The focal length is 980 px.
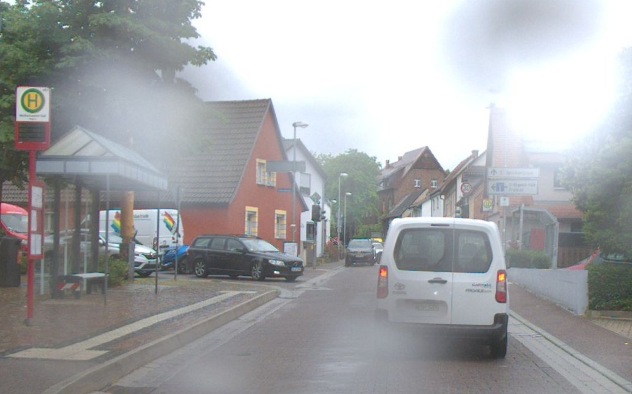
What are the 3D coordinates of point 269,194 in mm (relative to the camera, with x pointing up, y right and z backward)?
(117, -2292, -49788)

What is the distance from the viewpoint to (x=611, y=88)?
3761cm

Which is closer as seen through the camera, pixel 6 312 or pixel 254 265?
pixel 6 312

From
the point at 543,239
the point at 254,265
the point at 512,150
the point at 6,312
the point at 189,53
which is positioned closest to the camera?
the point at 6,312

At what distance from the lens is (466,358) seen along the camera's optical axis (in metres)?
12.3

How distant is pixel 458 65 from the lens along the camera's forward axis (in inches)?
1271

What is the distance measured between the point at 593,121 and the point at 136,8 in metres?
18.6

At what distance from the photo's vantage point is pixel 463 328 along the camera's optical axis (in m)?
12.1

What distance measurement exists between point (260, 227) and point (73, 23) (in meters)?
24.8

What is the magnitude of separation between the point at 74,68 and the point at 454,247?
43.9 feet

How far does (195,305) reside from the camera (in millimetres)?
19460

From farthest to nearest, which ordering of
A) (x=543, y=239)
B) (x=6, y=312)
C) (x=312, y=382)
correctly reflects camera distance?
(x=543, y=239) → (x=6, y=312) → (x=312, y=382)

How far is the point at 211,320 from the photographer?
16562 millimetres

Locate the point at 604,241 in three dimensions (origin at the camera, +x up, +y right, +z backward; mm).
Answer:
(-857, 5890, -19526)

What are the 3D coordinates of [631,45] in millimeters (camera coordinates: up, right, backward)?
(5400, 11696, -35622)

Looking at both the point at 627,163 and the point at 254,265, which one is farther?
the point at 254,265

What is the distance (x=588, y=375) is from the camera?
11308 millimetres

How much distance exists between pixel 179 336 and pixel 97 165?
19.2ft

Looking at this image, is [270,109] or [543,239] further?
[270,109]

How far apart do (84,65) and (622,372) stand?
15.5 m

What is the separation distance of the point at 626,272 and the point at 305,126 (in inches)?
1061

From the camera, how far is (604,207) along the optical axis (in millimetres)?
19873

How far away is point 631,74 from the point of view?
36424 mm
